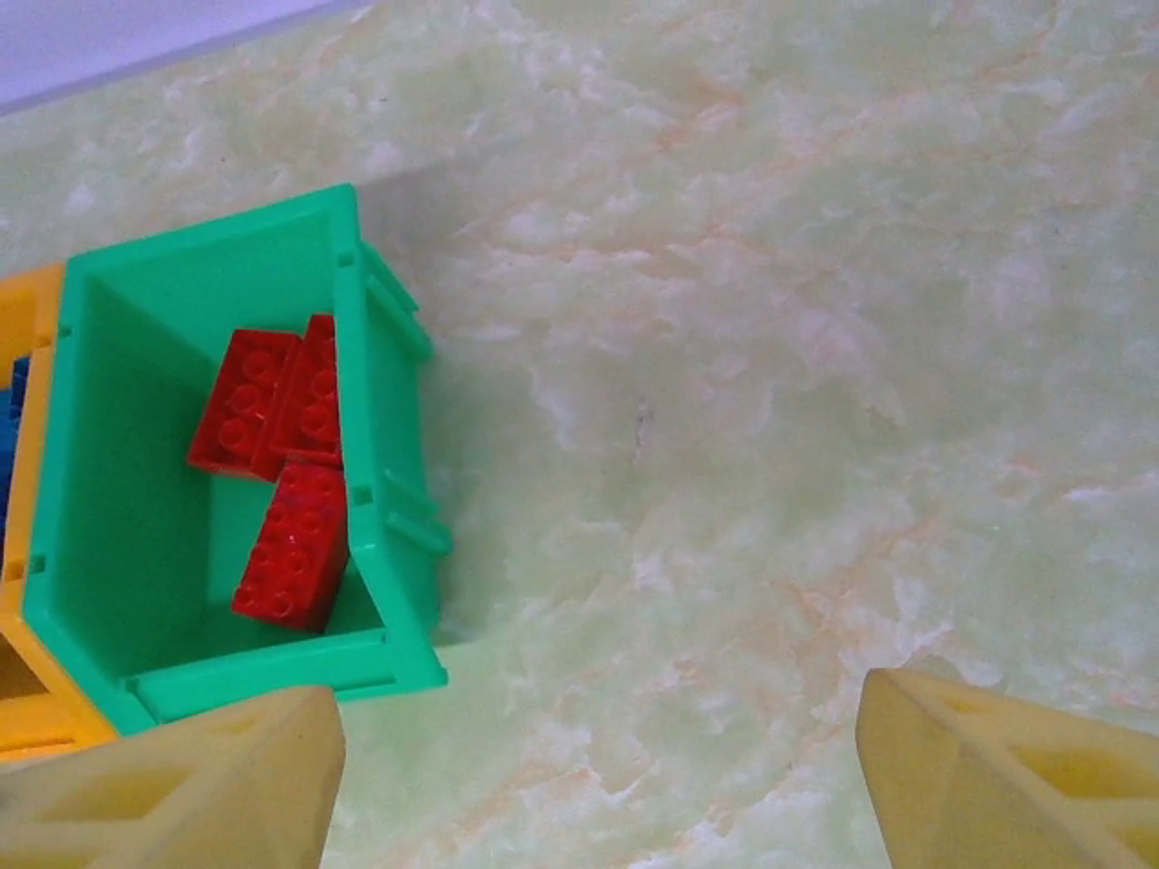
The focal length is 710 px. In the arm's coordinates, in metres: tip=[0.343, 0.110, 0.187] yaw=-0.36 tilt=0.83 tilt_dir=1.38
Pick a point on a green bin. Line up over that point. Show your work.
Green bin: at (390, 362)
Where the gripper would land: (689, 715)
Offset right in the picture ~ -0.104 m
Offset up in the picture ~ 0.130 m
Picture right, in the arm's axes = (cos(yaw), sin(yaw)) = (cos(-0.36), sin(-0.36)) = (0.936, -0.352)
Picture up, in the arm's axes = (-sin(yaw), cos(yaw)) = (0.352, 0.936)
Move = offset right * picture right + offset up * picture up = -0.104 * (0.936, -0.352) + 0.130 * (0.352, 0.936) = (-0.052, 0.158) m
Target = tip + move = (0.343, 0.110) + (-0.052, 0.158) = (0.291, 0.268) m
Distance to move = sqrt((-0.052)**2 + 0.158**2) = 0.166 m
Lined up before the move (within 0.02 m)? 0.166 >= 0.02, so no
